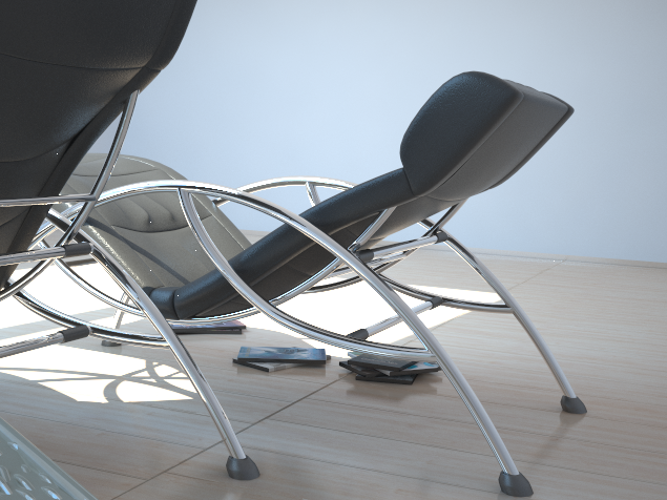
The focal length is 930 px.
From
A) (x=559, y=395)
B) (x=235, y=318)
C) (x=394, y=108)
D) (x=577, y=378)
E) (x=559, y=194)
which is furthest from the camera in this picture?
(x=394, y=108)

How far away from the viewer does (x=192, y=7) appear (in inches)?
81.9

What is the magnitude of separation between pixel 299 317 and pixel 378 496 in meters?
2.15

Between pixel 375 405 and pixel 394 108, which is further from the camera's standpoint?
pixel 394 108

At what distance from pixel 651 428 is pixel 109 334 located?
1543mm

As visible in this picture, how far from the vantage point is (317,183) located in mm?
3090

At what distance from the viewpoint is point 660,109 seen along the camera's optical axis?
255 inches

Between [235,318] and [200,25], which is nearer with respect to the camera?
[235,318]

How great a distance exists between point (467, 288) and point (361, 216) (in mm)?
3098

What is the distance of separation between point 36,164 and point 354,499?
3.32 feet

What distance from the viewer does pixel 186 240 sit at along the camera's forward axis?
9.67 ft

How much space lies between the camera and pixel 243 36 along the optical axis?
777 cm

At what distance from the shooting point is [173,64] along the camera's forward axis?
8074mm

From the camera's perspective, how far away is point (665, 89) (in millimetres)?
6457

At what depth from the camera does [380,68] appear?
7300 millimetres

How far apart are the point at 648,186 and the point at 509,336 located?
123 inches

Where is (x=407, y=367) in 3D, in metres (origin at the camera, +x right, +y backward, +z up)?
(0.25, -3.11, -0.39)

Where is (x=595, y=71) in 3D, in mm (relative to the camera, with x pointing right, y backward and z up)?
(1864, -6640, 1268)

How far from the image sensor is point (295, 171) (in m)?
7.68

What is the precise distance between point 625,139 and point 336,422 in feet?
15.3

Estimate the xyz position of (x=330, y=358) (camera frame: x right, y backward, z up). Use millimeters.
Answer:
(-11, -3389, -397)

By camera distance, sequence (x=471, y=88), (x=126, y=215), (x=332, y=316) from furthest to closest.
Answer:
(x=332, y=316) > (x=126, y=215) > (x=471, y=88)

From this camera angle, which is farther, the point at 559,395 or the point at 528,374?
the point at 528,374
